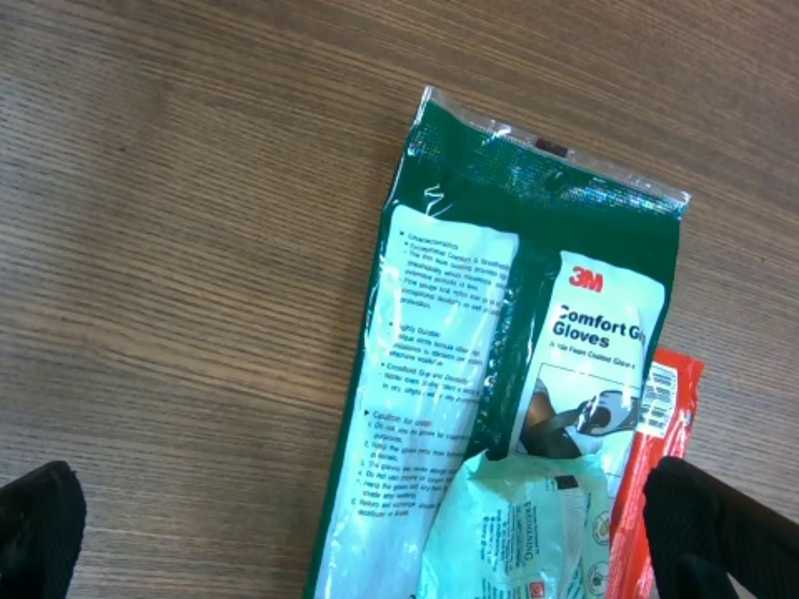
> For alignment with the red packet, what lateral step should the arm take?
Right: 132 millimeters.
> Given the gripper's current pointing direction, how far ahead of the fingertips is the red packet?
~120 millimeters.
